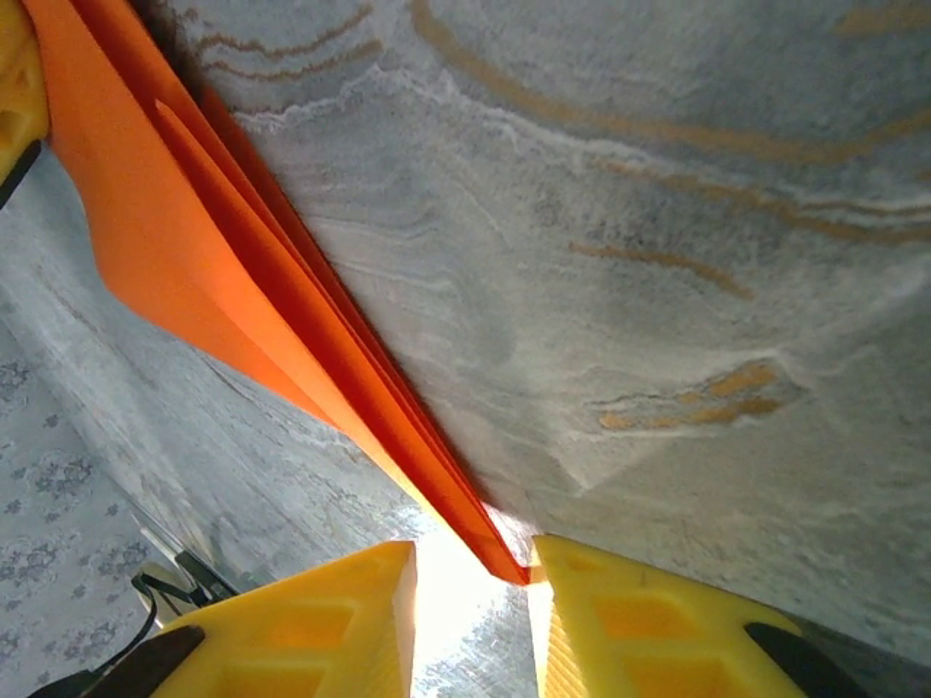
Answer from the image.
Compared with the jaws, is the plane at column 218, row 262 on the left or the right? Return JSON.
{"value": "left"}
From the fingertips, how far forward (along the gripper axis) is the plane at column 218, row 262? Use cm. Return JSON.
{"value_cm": 4.2}
